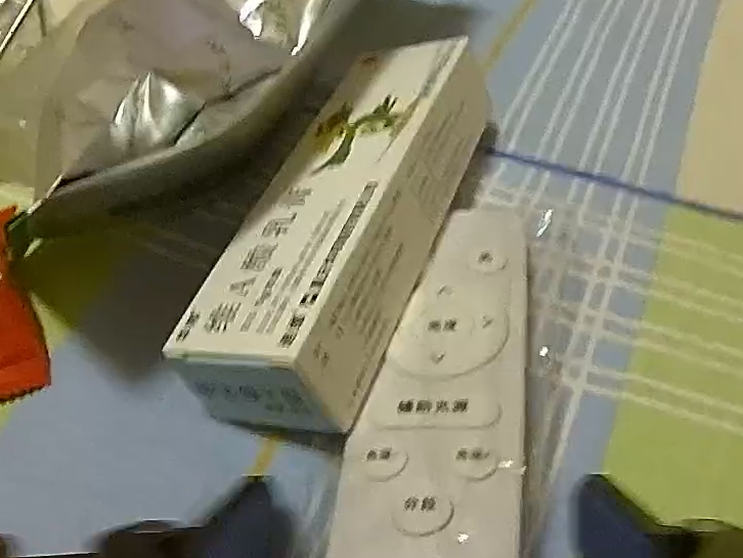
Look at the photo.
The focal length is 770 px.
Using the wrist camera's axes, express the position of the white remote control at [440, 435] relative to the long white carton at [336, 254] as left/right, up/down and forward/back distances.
2.3 cm to the right, 3.9 cm down, 0.9 cm back
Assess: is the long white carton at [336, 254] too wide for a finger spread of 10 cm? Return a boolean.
False
